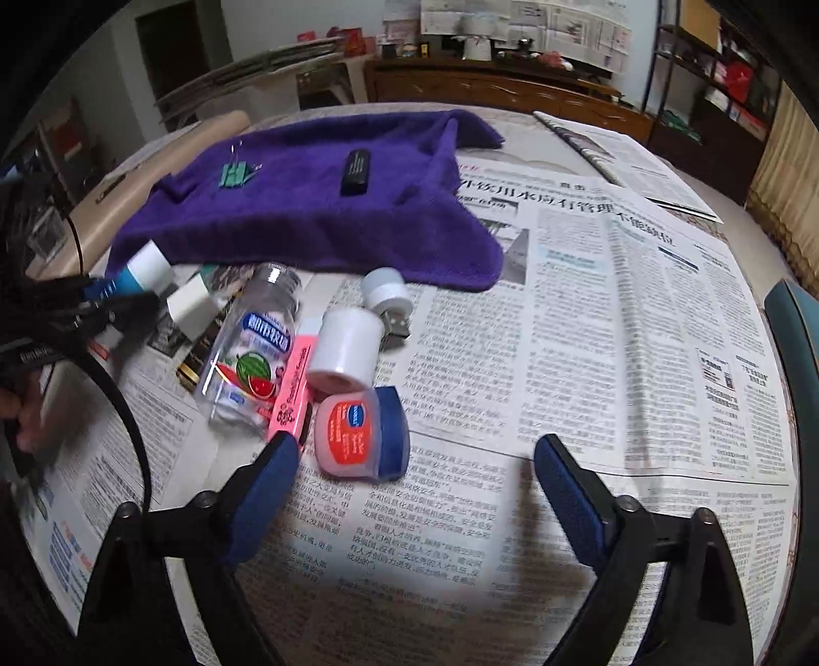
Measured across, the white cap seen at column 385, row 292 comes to 2.1 cm.
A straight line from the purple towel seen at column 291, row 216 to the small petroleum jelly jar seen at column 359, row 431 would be 13.2 cm long.
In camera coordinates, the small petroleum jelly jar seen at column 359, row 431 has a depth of 11.1 cm.
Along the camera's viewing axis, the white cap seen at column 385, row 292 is 14.4 cm out.
